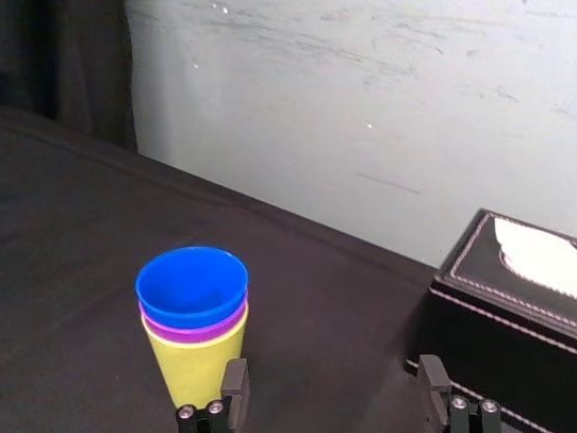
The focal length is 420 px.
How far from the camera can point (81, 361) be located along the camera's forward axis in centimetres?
31.8

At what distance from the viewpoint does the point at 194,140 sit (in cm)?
96.3

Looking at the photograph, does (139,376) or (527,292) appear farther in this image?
(139,376)

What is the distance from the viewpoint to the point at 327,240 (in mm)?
473

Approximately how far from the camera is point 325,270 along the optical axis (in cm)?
42.7

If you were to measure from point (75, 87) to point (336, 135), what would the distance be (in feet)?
1.795

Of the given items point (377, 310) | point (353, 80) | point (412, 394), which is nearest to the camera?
point (412, 394)

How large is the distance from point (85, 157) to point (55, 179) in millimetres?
71

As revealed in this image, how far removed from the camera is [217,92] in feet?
2.843

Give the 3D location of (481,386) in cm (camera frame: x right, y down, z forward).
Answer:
(13.7, 12.1, 28.5)

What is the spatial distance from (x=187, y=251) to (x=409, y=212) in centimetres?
52.2

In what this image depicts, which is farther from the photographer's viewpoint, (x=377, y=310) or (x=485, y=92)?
(x=485, y=92)

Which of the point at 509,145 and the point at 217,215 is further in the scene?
the point at 509,145

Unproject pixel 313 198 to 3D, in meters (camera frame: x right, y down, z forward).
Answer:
(0.050, -0.035, 0.826)

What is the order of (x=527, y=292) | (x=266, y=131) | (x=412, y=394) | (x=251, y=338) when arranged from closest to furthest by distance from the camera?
(x=527, y=292), (x=412, y=394), (x=251, y=338), (x=266, y=131)

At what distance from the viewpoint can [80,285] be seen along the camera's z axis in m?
0.392

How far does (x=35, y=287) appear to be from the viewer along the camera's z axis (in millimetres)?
386

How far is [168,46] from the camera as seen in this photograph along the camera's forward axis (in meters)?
0.897

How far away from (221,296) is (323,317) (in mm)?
123

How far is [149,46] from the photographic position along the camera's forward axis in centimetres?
93.0

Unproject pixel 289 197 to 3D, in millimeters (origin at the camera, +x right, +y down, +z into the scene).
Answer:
(2, -38, 861)

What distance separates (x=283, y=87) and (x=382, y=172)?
0.238m

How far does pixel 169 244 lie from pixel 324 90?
409 mm
